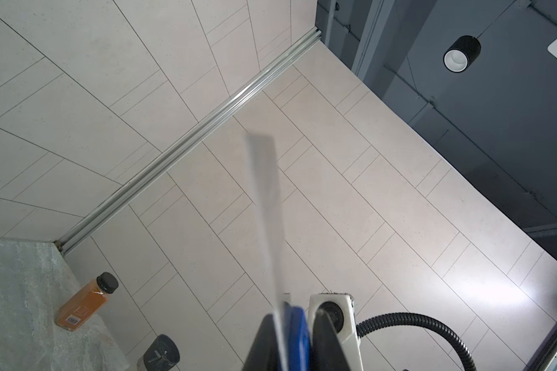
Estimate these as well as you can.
Operator: How far are the tips of the gripper jaws from the blue handle @ (x=296, y=334)? Give it in cm. Number only.
Robot: 1.8
